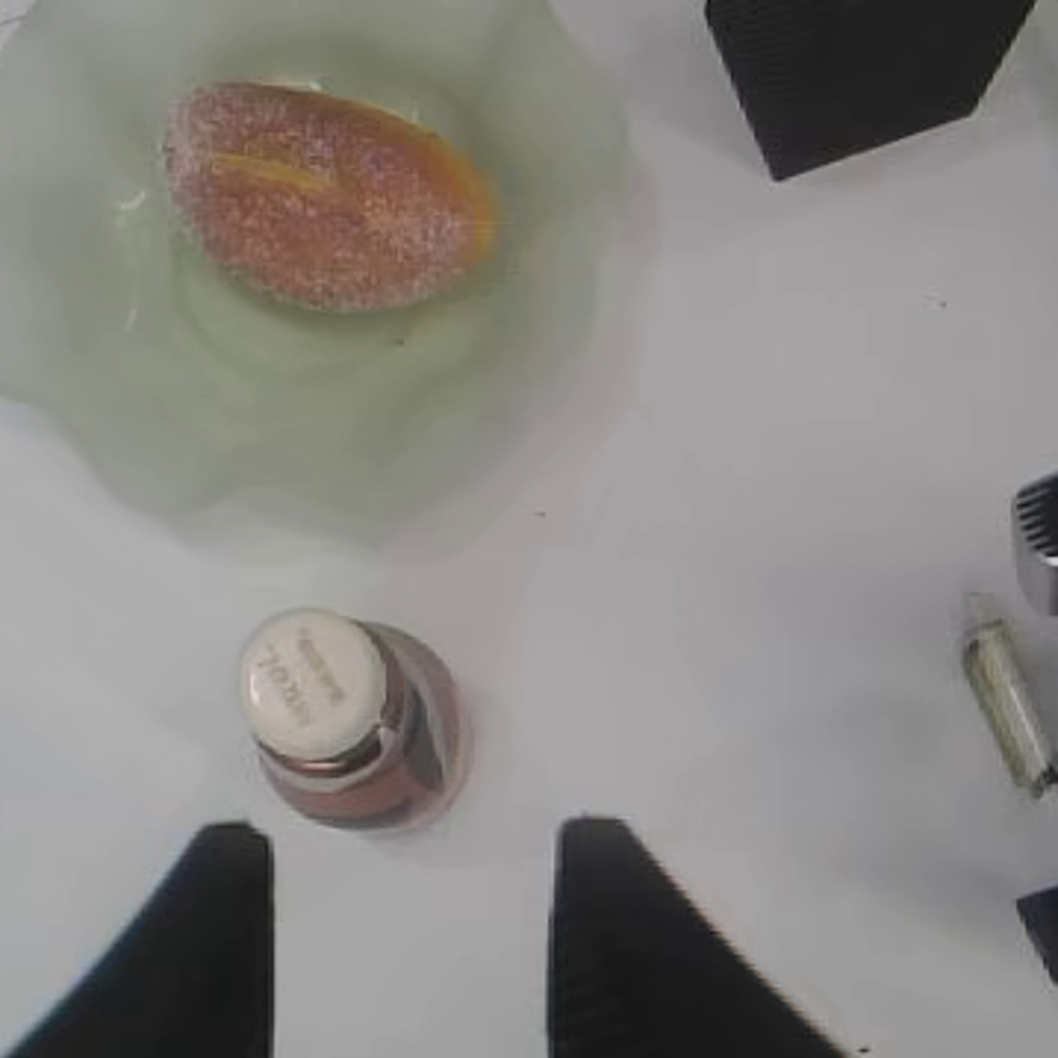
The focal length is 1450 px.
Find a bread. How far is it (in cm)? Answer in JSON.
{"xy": [331, 193], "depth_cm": 44.8}
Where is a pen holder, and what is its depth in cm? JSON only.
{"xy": [882, 48], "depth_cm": 43.0}
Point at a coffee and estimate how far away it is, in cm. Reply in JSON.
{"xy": [349, 726], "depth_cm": 31.0}
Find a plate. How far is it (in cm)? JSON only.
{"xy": [27, 266], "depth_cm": 47.9}
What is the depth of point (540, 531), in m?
0.480
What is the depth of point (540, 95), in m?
0.474
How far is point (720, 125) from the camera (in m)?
0.507
